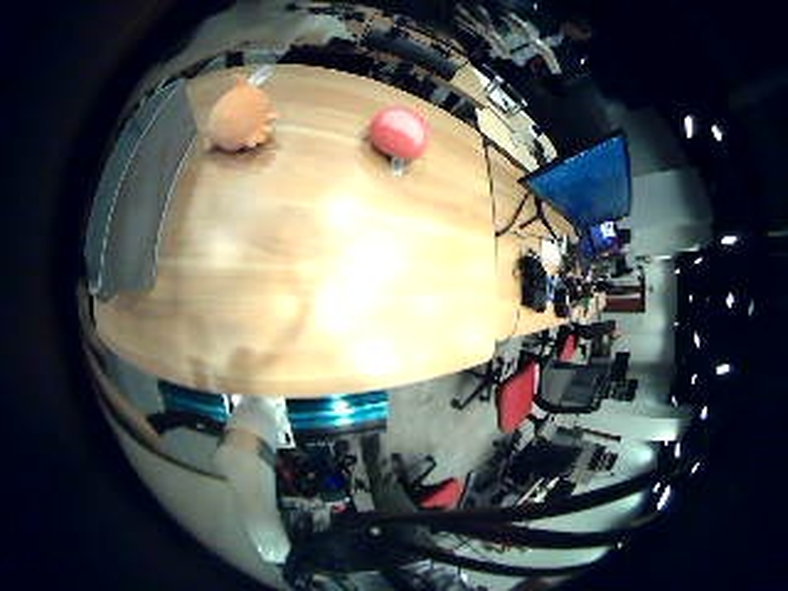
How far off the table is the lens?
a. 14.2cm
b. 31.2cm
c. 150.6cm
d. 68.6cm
b
